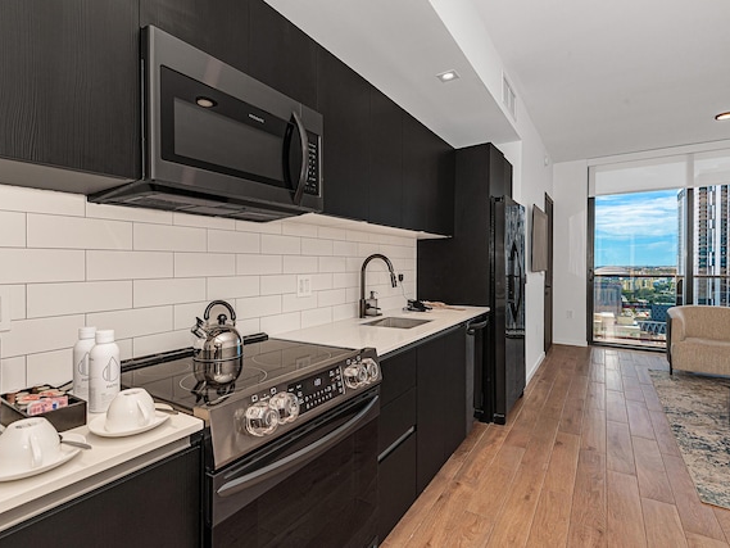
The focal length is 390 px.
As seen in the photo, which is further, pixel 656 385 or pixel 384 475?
pixel 656 385

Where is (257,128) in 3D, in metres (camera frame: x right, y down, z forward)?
(-0.37, -0.50, 1.37)

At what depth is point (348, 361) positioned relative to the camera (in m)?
1.43

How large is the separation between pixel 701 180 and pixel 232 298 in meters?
6.23

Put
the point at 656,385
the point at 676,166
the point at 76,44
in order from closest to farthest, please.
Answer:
the point at 76,44, the point at 656,385, the point at 676,166

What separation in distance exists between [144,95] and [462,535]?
2.13 meters

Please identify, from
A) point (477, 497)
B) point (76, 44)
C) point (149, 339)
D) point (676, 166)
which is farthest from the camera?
point (676, 166)

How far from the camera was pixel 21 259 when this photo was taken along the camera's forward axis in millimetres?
1129

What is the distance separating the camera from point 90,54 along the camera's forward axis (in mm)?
968

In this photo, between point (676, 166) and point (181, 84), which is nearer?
point (181, 84)

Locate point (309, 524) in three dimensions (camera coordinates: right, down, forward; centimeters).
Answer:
(-17, 78, 123)

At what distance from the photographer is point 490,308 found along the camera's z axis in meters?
3.12

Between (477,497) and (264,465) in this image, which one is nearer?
(264,465)

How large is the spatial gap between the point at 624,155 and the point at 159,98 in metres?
6.41

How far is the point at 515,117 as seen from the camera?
11.0 ft

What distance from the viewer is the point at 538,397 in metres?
3.72

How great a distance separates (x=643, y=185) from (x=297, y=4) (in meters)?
5.73

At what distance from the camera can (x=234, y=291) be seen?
70.5 inches

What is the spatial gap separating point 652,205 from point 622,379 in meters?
2.82

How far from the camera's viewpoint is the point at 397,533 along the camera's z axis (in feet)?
6.07

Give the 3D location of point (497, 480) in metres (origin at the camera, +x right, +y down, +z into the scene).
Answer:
(0.77, 1.20, 2.29)

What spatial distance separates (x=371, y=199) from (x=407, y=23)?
84cm

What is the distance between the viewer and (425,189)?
278cm
